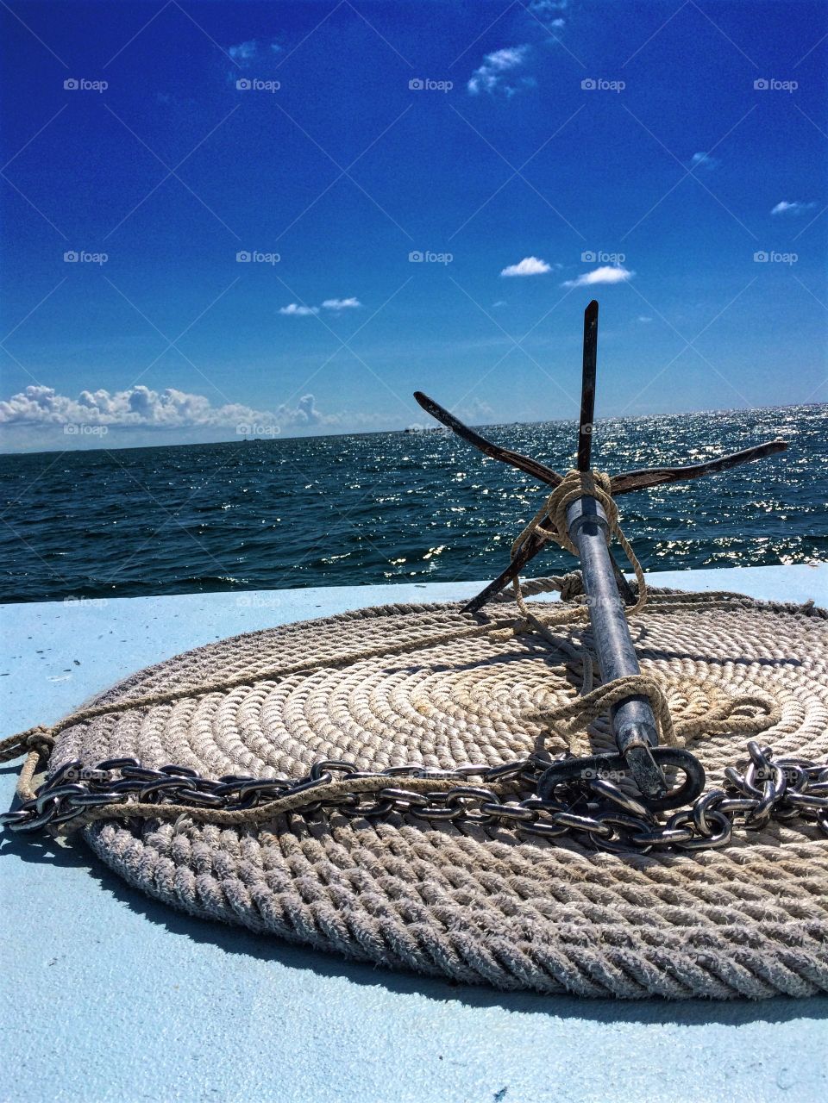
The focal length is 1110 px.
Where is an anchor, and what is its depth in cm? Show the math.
Position in the image: (604, 574)
Endpoints: (586, 309), (653, 803)
Apparent span = √((653 - 586)² + (803 - 309)²) = 499 px
True span ≈ 60.1 cm
Depth = focal length · true span / apparent span = 1110 · 60.1 / 499 = 133.7 cm
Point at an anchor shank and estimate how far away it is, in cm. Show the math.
Position in the image: (615, 642)
Endpoints: (580, 499), (650, 794)
Apparent span = √((650 - 580)² + (794 - 499)²) = 303 px
True span ≈ 32.8 cm
Depth = focal length · true span / apparent span = 1110 · 32.8 / 303 = 120.2 cm
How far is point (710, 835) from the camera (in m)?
1.01
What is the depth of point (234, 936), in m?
0.99
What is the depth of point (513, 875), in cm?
99.6
